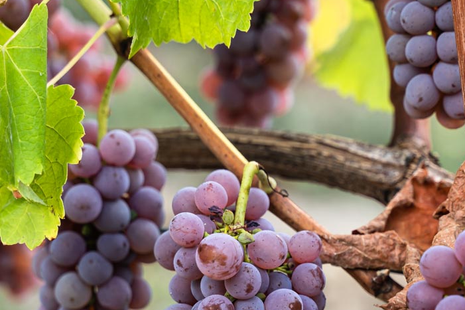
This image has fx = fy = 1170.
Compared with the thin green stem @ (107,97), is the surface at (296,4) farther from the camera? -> Yes.
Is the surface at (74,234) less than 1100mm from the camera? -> Yes.
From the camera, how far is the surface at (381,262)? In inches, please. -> 18.1
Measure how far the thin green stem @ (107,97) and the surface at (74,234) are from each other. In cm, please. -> 6.5
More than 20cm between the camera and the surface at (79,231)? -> Yes.
